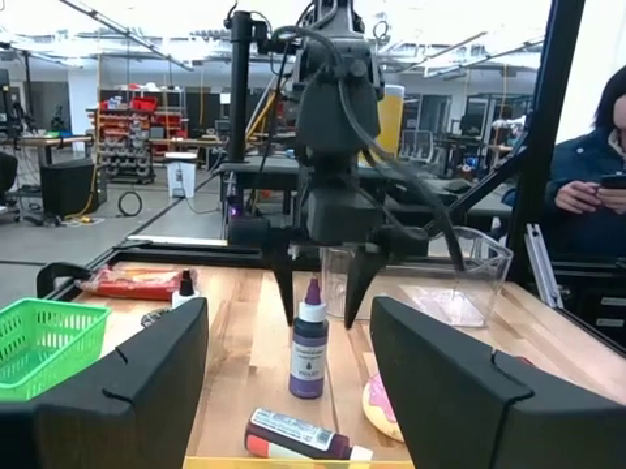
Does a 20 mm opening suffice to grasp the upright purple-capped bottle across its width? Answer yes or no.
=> no
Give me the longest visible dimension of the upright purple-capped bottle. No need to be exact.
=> 121 mm
